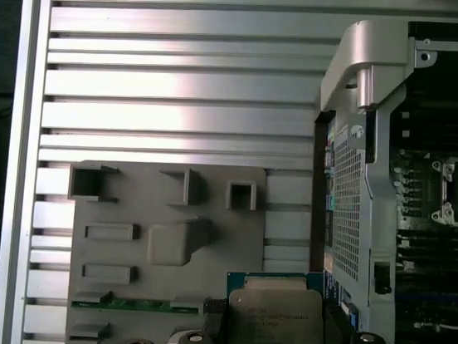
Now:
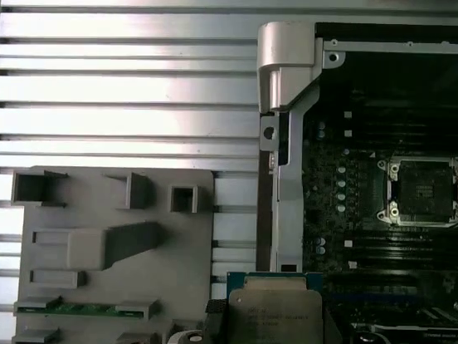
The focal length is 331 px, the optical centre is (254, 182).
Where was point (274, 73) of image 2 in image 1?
[363, 71]
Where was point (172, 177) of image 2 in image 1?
[228, 174]
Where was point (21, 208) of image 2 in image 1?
[72, 202]
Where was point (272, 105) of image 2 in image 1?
[360, 104]
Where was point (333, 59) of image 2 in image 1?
[424, 58]
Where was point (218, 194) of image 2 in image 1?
[270, 192]
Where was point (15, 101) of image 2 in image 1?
[65, 95]
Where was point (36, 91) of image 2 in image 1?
[87, 86]
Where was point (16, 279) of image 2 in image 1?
[66, 273]
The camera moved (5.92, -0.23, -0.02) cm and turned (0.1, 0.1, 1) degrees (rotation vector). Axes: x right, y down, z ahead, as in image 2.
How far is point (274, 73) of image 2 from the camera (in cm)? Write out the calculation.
Match in image 1: (363, 71)
Lens distortion: small
Corrected for the turn = (363, 71) rotated by (-0.1, -0.1, -1) degrees = (360, 70)
Shift in x = 360 - 274 = 86 px
Pixels from centre = 360 - 254 = 106 px
Depth = (focal length * move right - pixels from centre * move ahead) / shift = (331 * 5.92 - 106 * (-0.02)) / 86 = (1959.52 - (-2.12)) / 86 = 1961.64 / 86 = 22.8 cm
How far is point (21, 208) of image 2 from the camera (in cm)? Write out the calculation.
Match in image 1: (72, 202)
Lens distortion: small
Corrected for the turn = (72, 202) rotated by (-0.1, -0.1, -1) degrees = (72, 206)
Shift in x = 72 - 21 = 51 px
Pixels from centre = 72 - 254 = -182 px
Depth = (focal length * move right - pixels from centre * move ahead) / shift = (331 * 5.92 - (-182) * (-0.02)) / 51 = (1959.52 - 3.64) / 51 = 1955.88 / 51 = 38.4 cm
